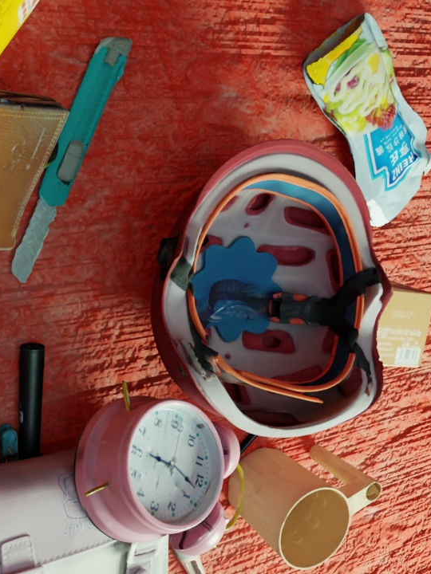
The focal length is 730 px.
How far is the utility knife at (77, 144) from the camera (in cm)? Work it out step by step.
Edges: (119, 36), (14, 274)
Actual size parallel to the image plane ≈ 20.9 cm
Size in pixels = √((119 - 14)² + (274 - 36)²) = 260 px
Depth = focal length · actual size / size in pixels = 730 · 20.9 / 260 = 58.7 cm
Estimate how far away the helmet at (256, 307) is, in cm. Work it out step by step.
Edges: (273, 140), (273, 438)
Actual size parallel to the image plane ≈ 26.0 cm
Size in pixels = 438 - 140 = 298 px
Depth = focal length · actual size / size in pixels = 730 · 26.0 / 298 = 63.7 cm
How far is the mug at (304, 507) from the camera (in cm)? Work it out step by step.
Edges: (241, 459), (344, 539)
Actual size parallel to the image plane ≈ 13.2 cm
Size in pixels = √((344 - 241)² + (539 - 459)²) = 130 px
Depth = focal length · actual size / size in pixels = 730 · 13.2 / 130 = 74.1 cm
